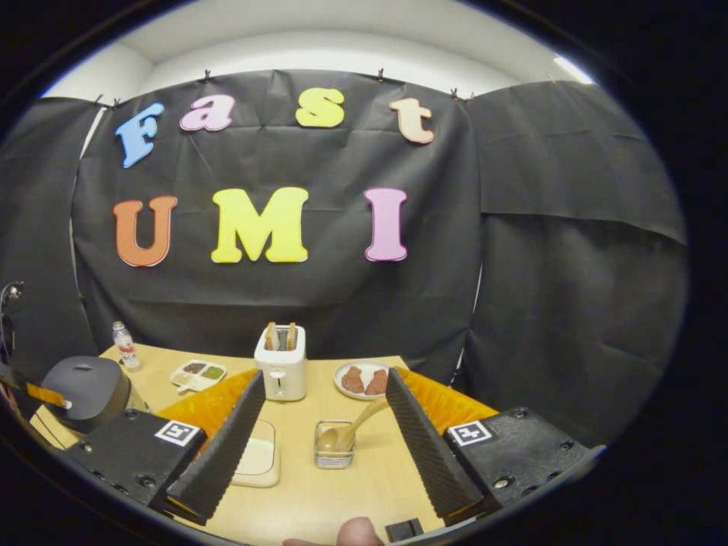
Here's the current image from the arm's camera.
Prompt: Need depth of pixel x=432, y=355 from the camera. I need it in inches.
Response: 41.6 inches

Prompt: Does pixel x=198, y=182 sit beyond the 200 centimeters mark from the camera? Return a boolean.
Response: false

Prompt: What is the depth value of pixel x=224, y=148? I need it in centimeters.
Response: 72.1 centimeters

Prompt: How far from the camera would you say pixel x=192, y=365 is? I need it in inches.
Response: 23.5 inches

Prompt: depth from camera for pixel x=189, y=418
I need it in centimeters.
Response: 6.4 centimeters

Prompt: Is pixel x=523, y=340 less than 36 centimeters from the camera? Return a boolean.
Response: false

